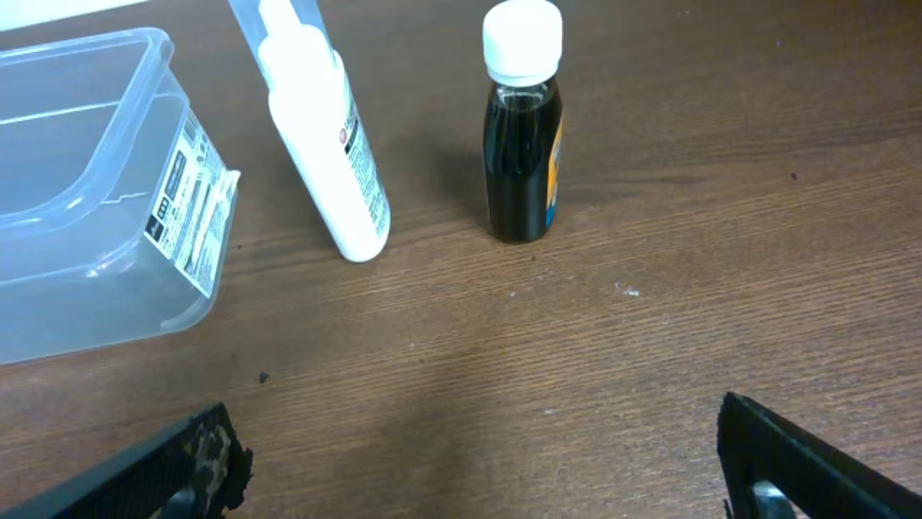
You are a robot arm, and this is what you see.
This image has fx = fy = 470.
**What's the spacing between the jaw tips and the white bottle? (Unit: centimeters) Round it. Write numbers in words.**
fourteen centimetres

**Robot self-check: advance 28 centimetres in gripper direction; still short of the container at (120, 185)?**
no

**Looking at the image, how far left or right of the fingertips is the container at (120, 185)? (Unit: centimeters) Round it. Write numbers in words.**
left: fourteen centimetres

